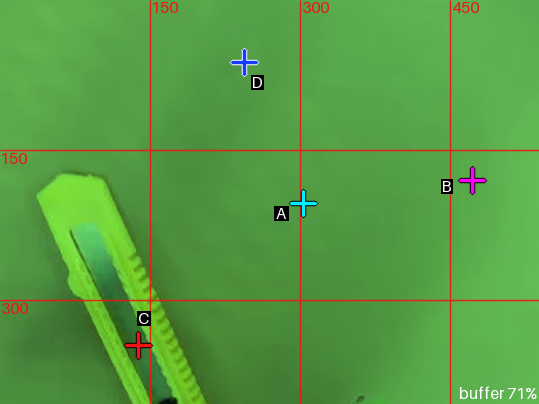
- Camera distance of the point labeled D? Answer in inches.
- 7.6 in
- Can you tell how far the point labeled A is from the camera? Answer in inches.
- 8.1 in
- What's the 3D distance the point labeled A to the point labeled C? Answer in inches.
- 2.9 in
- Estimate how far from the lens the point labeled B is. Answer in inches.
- 8.4 in
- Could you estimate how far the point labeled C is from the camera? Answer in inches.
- 7.8 in
